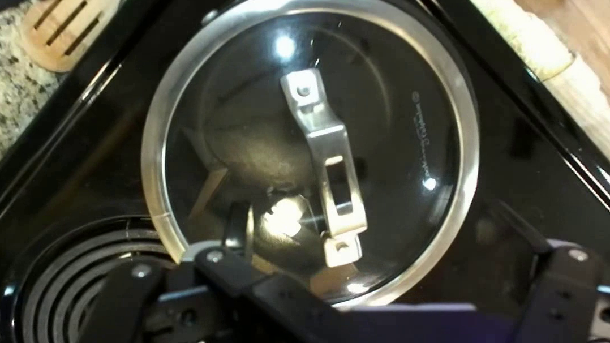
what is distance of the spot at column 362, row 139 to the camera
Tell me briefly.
That's 8.9 inches.

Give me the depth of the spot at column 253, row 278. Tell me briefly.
Somewhere near 4.1 inches.

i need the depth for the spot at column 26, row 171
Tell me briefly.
Looks like 11.9 inches.

